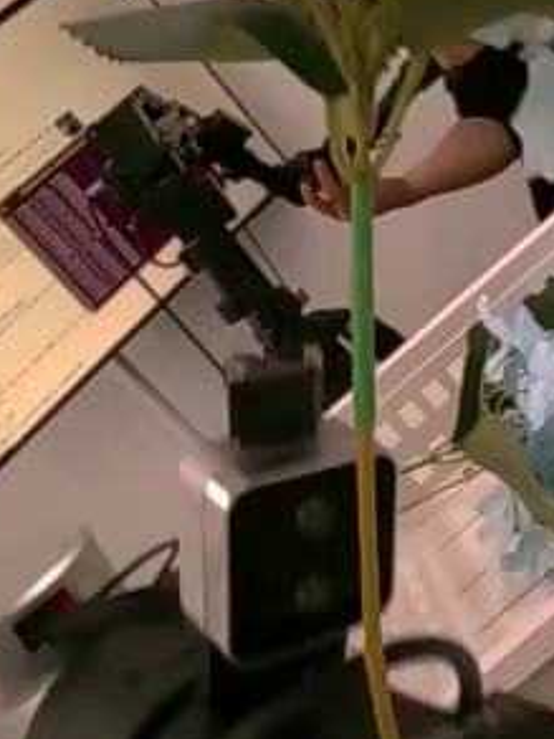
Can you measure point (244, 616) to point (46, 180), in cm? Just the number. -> 187.9
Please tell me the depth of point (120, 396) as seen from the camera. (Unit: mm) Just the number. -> 2374
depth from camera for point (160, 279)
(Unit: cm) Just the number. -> 208.1
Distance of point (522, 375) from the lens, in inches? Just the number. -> 23.3
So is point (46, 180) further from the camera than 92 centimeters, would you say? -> Yes
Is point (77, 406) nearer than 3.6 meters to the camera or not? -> Yes
